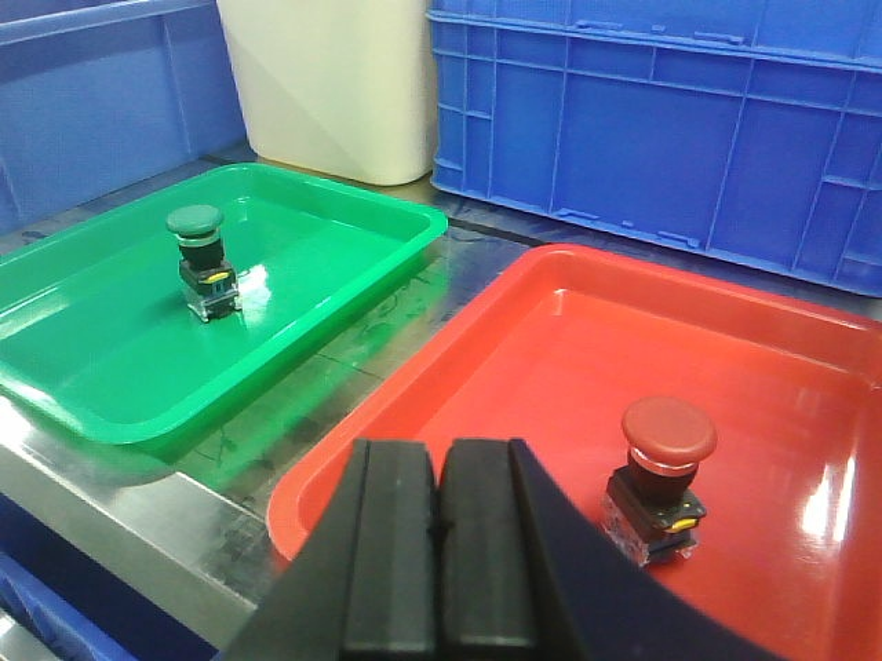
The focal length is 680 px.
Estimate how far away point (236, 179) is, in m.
0.665
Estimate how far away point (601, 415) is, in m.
0.406
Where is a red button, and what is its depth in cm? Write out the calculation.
Pixel: (675, 434)
Edges: (624, 431), (715, 431)
Size in the image = 715 - 624 = 91 px
Actual size: about 3.7 cm
Distance from the camera = focal length * actual size / size in the image = 680 * 3.7 / 91 = 27.6 cm
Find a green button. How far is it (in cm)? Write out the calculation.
Pixel: (197, 219)
Edges: (167, 221), (222, 221)
Size in the image = 222 - 167 = 55 px
Actual size: about 3.5 cm
Distance from the camera = focal length * actual size / size in the image = 680 * 3.5 / 55 = 43.3 cm
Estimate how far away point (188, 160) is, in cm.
76.3
